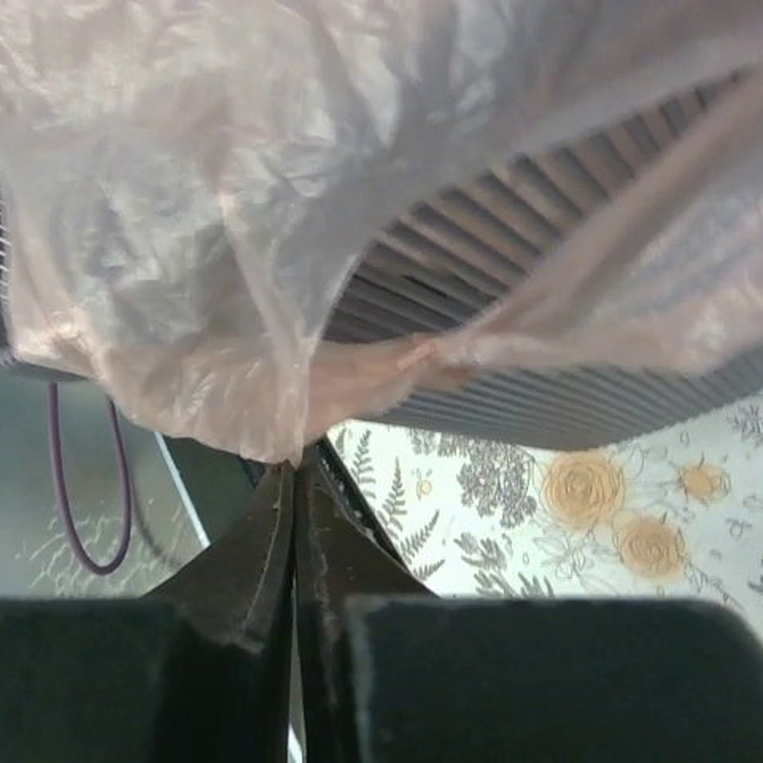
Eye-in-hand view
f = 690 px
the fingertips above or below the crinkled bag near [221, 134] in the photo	Below.
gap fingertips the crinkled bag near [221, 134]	3in.
